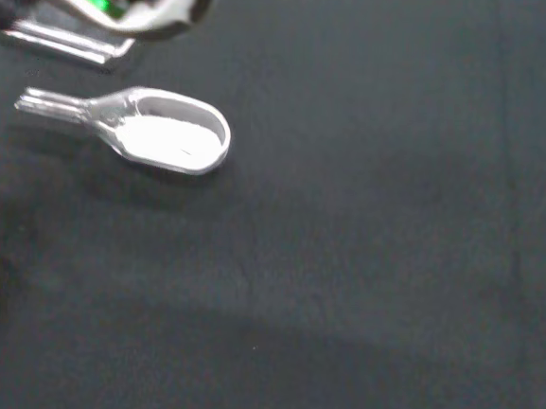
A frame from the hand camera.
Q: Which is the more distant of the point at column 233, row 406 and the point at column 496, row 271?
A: the point at column 496, row 271
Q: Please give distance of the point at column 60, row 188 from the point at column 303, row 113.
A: 5.4 inches
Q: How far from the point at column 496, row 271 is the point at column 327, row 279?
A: 3.3 inches
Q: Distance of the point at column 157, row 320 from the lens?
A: 10.1 inches
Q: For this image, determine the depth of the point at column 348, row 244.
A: 11.2 inches
